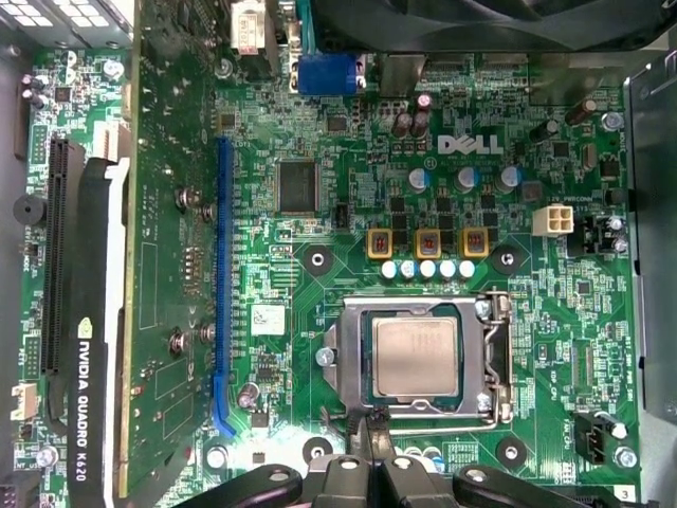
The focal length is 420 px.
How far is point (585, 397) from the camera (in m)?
0.163
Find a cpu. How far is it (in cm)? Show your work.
Pixel: (415, 356)
Opposite edges: (373, 357), (457, 356)
Apparent size = √((457 - 373)² + (357 - 356)²) = 84 px
Physical size ≈ 3.2 cm
Distance from the camera = focal length × physical size / apparent size = 420 × 3.2 / 84 = 16.0 cm
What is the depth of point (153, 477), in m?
0.114
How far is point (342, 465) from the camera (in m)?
0.106
